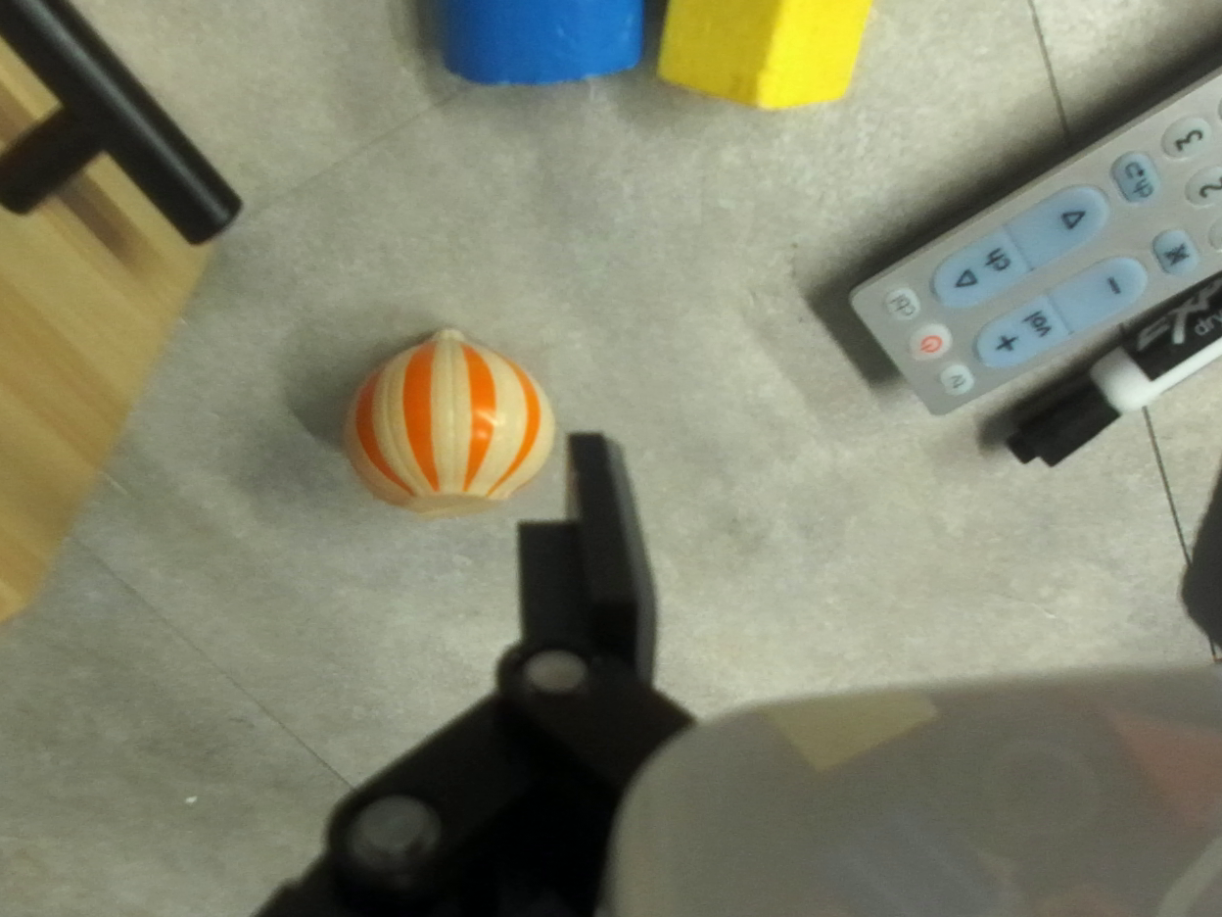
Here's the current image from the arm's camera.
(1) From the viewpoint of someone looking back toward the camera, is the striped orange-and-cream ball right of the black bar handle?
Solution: No
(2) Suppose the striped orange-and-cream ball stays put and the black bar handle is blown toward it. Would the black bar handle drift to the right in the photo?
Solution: Yes
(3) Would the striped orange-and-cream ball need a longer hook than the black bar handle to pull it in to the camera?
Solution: Yes
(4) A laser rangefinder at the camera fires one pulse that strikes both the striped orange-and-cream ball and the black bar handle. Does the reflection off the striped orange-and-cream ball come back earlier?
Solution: No
